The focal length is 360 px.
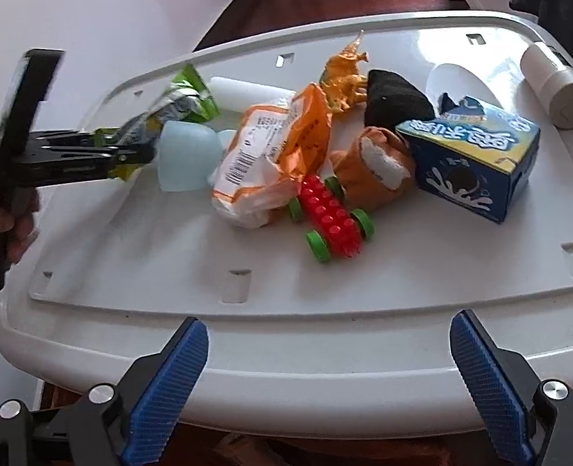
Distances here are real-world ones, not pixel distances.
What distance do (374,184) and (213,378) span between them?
0.500 ft

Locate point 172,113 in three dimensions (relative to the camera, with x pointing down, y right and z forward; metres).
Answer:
(-0.108, -0.106, 0.304)

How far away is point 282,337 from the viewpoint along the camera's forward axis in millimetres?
207

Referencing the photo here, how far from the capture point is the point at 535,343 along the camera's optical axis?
15.6 centimetres

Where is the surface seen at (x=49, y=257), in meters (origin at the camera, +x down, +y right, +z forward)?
(0.026, -0.252, 0.319)

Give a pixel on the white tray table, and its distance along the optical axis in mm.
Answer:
(385, 287), 205 mm

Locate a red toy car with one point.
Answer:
[332, 224]

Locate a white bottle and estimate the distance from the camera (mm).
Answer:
(555, 83), 205 mm

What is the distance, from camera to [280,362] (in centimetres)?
19.8

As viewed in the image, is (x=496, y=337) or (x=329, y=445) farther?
(x=329, y=445)

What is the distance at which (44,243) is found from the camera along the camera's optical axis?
33.5 cm

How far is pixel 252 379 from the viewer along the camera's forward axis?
19.0 centimetres

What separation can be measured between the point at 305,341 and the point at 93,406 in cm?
14.6

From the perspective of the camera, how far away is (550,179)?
0.675ft

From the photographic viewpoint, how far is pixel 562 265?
172 millimetres

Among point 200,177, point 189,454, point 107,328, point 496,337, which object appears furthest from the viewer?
point 189,454

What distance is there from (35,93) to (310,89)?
0.212m

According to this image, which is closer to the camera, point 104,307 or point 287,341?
point 287,341

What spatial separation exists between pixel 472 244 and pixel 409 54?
24.0 centimetres

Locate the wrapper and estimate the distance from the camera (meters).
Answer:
[186, 101], 0.306 meters

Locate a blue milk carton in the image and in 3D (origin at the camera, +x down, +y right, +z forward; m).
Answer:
[472,166], at (-0.039, 0.109, 0.188)

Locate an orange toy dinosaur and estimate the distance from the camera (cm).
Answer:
(347, 76), 29.1 cm

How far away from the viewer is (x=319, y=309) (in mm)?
209
